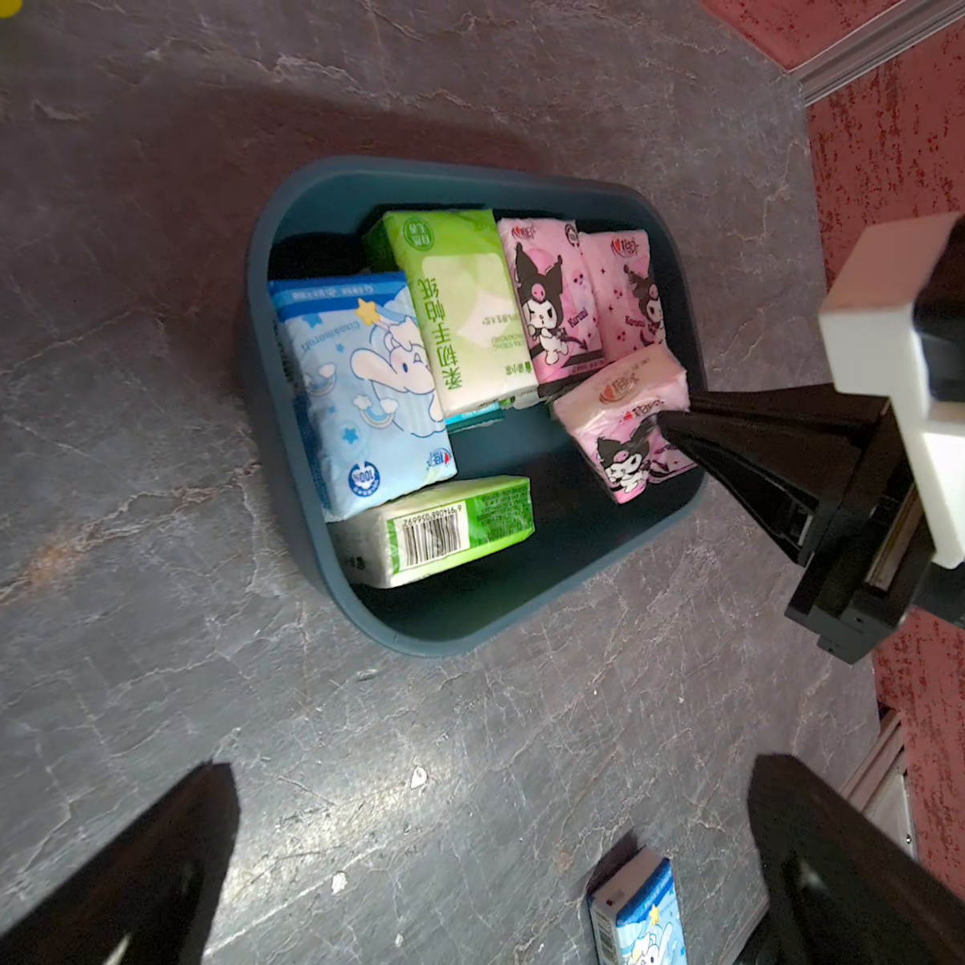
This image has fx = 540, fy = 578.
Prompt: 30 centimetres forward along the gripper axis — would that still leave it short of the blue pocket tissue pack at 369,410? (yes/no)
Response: No

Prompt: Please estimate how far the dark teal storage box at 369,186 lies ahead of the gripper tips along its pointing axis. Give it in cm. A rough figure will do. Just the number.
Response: 15

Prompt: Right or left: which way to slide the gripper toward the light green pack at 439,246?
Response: left

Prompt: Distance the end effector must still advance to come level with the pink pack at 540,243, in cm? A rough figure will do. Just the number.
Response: 20

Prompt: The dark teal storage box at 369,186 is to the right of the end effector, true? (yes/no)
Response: No

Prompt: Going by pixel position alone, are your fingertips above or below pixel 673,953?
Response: Above

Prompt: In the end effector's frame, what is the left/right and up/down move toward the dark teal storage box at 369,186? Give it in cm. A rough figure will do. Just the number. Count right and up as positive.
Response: (-4, 9)

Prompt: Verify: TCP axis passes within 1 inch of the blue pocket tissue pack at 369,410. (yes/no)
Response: No

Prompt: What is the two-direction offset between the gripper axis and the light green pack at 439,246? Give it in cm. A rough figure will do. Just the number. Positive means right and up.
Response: (-2, 7)

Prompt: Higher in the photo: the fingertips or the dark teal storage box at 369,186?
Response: The dark teal storage box at 369,186

